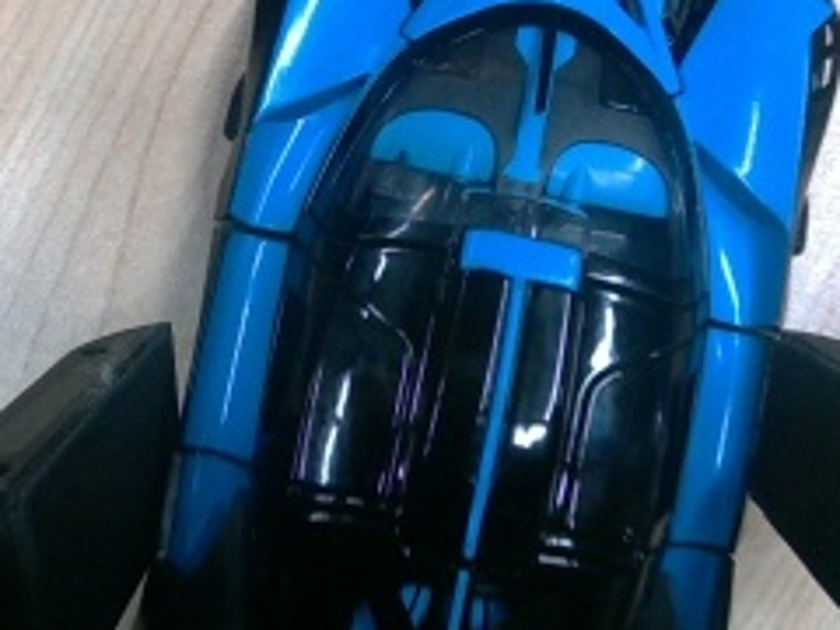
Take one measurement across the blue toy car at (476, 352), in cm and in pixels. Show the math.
Actual size ≈ 5.7 cm
Edges: (207, 303), (758, 404)
Size in pixels = √((758 - 207)² + (404 - 303)²) = 560 px
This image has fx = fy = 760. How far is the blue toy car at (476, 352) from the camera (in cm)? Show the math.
Depth = focal length · actual size / size in pixels = 760 · 5.7 / 560 = 7.7 cm
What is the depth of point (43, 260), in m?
0.11
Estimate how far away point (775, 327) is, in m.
0.08
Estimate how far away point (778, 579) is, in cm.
10.6
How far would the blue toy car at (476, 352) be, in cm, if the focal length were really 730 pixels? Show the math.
Depth = focal length · actual size / size in pixels = 730 · 5.7 / 560 = 7.4 cm
